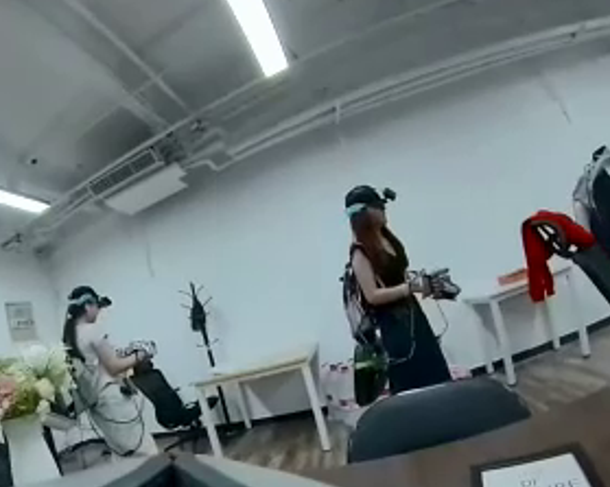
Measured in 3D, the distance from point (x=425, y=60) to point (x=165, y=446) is 476.6cm.
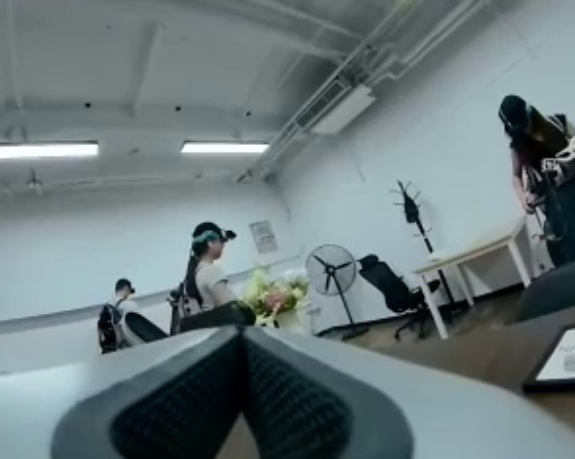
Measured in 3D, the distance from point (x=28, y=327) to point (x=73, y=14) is 321.2cm.
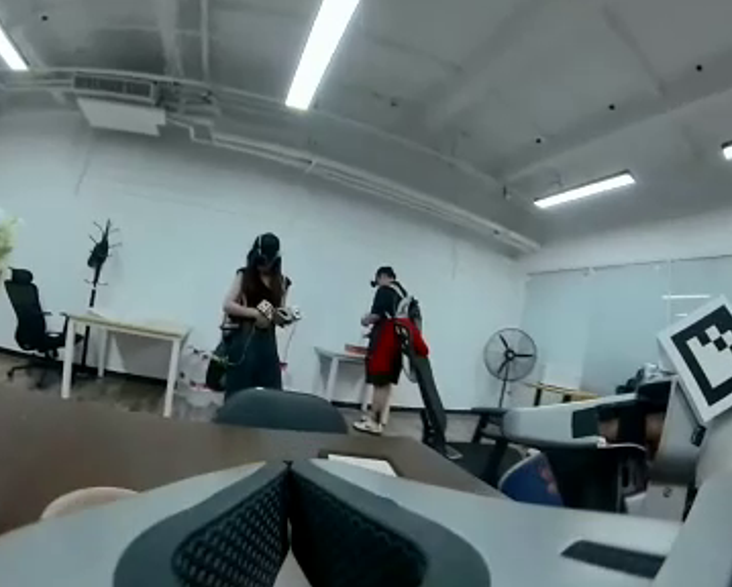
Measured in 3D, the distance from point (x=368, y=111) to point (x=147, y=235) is 289.0cm.
